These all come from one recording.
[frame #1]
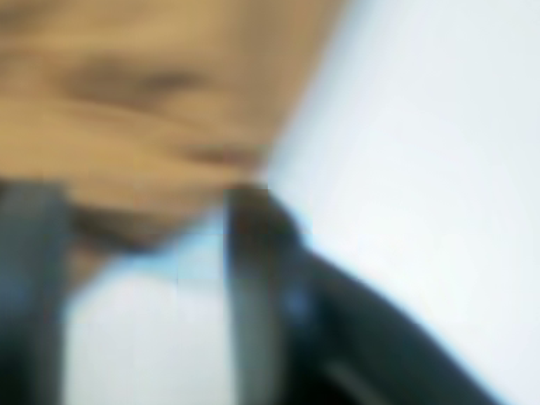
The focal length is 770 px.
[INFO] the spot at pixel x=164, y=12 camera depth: 8.8 inches
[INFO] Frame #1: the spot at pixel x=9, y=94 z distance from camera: 8.7 inches
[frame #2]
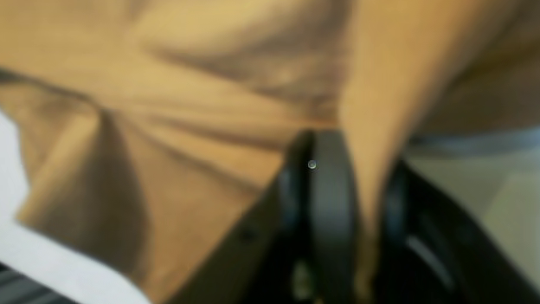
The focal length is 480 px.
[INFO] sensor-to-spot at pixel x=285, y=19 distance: 4.5 inches
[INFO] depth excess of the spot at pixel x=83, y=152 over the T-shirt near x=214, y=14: 1.0 inches
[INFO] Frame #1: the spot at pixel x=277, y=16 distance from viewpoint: 8.9 inches
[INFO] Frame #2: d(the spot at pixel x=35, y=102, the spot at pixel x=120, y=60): 1.4 inches
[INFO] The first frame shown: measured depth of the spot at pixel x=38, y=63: 8.8 inches
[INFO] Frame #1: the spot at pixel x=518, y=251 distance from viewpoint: 8.0 inches
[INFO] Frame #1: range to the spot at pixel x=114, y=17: 8.8 inches
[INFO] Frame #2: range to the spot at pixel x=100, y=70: 5.9 inches
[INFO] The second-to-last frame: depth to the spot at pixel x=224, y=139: 8.4 inches
